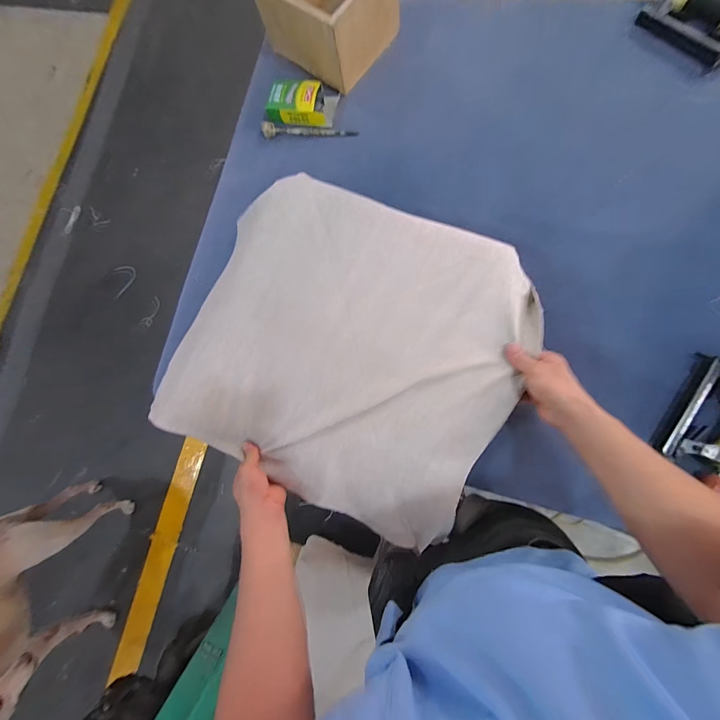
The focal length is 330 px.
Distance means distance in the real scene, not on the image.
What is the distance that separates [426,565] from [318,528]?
2.780 feet

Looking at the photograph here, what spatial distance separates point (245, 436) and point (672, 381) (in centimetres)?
72.5

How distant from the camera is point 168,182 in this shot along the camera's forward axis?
1.62 m

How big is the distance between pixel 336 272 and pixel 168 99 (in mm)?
1654

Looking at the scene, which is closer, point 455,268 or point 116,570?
point 455,268

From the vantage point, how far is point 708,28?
59.4cm

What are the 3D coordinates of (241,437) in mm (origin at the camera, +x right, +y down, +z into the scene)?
(-213, 139, 583)

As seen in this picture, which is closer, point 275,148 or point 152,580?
point 275,148

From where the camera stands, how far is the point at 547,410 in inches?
18.44

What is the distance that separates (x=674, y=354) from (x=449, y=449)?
0.41 meters

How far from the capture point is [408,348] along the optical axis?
535mm

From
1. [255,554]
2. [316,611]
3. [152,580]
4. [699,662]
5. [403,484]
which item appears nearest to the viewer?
[699,662]

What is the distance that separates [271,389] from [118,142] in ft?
6.02

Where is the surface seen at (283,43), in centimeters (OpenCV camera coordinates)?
(-16.1, -67.2, 69.1)

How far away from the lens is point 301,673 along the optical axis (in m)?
0.38

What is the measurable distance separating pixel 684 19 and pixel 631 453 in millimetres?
832

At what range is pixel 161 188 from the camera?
162.9cm

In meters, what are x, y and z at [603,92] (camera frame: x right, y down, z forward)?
(0.470, -0.517, 0.629)

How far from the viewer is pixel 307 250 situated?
586 mm

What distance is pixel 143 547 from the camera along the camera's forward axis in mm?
1463

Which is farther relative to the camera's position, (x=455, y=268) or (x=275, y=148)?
(x=275, y=148)

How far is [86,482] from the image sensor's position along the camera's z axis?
4.662ft

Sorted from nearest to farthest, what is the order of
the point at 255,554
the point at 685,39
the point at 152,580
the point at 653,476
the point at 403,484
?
1. the point at 653,476
2. the point at 255,554
3. the point at 403,484
4. the point at 685,39
5. the point at 152,580
